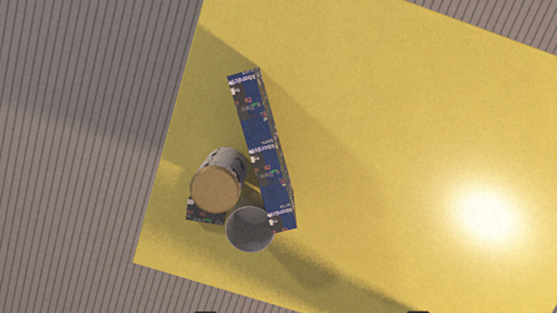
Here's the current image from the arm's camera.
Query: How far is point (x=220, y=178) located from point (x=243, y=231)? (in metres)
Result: 0.145 m
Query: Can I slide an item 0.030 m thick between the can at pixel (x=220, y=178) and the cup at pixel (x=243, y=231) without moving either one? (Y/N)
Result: N
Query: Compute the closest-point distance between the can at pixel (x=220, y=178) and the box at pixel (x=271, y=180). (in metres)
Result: 0.028 m
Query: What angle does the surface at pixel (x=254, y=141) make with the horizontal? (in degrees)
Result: 0 deg
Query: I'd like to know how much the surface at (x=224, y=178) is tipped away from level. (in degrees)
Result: 1 deg
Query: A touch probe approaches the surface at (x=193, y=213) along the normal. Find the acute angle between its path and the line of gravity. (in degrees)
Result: 0 deg
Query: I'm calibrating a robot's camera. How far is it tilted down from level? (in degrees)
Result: 76 deg
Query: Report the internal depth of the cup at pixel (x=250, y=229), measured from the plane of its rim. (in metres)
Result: 0.080 m
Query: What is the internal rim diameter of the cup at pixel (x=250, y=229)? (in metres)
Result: 0.069 m
